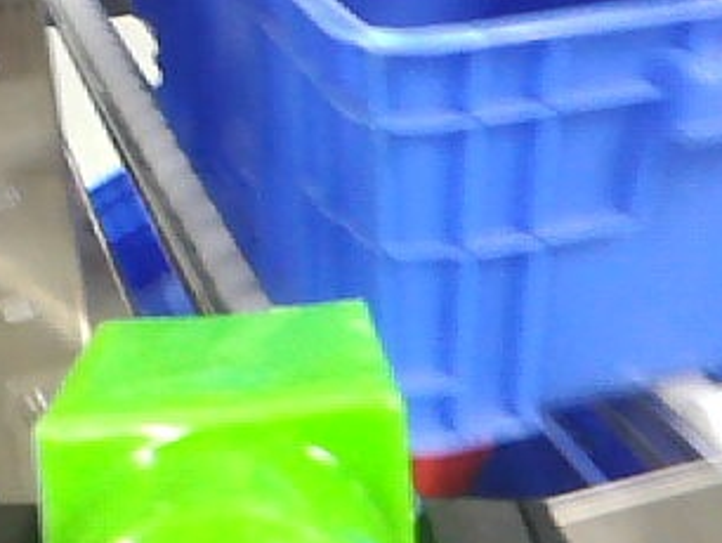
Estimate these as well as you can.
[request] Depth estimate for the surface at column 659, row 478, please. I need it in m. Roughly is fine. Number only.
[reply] 0.43
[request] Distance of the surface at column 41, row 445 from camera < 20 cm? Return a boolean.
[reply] True
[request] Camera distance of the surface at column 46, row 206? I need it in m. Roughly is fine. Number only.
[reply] 0.39
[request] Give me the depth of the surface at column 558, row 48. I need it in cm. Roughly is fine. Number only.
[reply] 39
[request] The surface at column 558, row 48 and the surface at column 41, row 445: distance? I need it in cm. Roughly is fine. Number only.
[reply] 32
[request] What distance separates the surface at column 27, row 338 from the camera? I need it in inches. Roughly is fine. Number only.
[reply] 16
